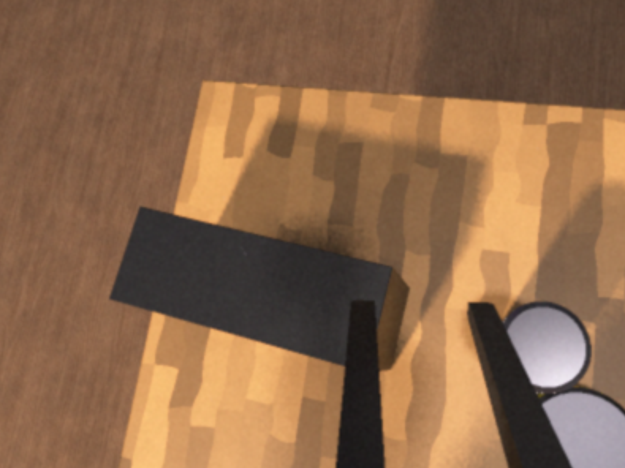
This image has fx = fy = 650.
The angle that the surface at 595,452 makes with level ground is 0 degrees.
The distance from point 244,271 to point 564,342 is 20.2cm.
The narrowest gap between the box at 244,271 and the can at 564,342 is 7.1cm.
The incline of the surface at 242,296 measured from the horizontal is 0 degrees.
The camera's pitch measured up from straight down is 17 degrees.
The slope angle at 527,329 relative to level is 0 degrees.
